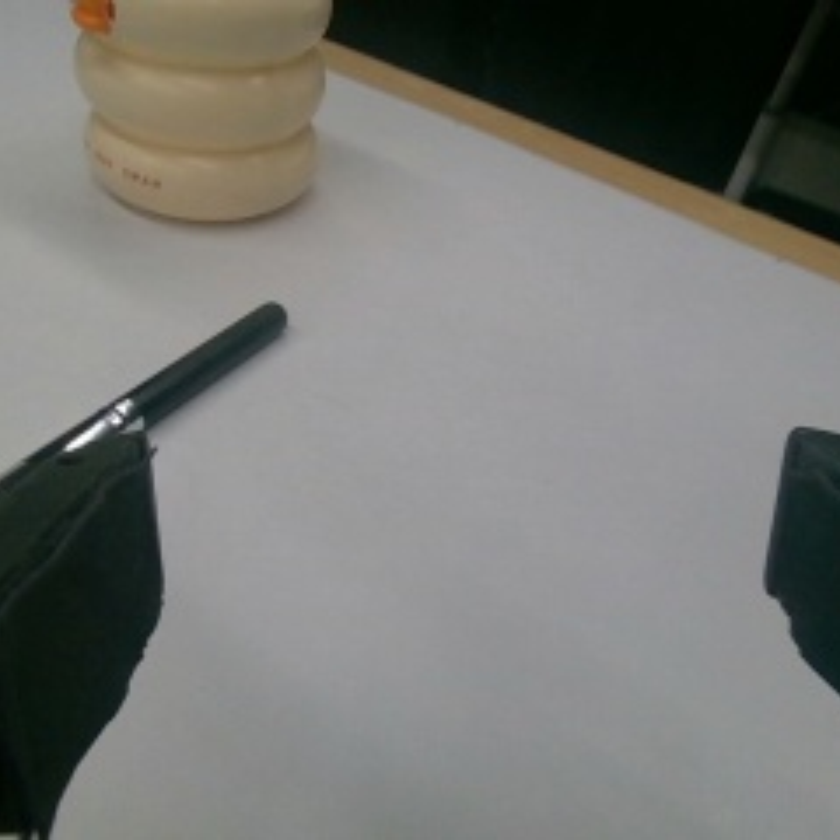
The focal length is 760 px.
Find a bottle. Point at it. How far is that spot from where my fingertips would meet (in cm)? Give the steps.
Where the fingertips would meet: at (457, 464), depth ≈ 11.2 cm
Bottle: at (201, 71), depth ≈ 28.7 cm
Forward = object depth - fingertip depth = 28.7 - 11.2 = 17.5 cm
Right of the fingertips ≈ -8.3 cm
Down from the fingertips ≈ -13.8 cm
Distance = √(forward² + right² + down²) = √(17.5² + (-8.3)² + (-13.8)²) = 23.8 cm
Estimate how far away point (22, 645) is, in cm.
6.4
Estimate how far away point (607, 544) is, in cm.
22.9
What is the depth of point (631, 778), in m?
0.18
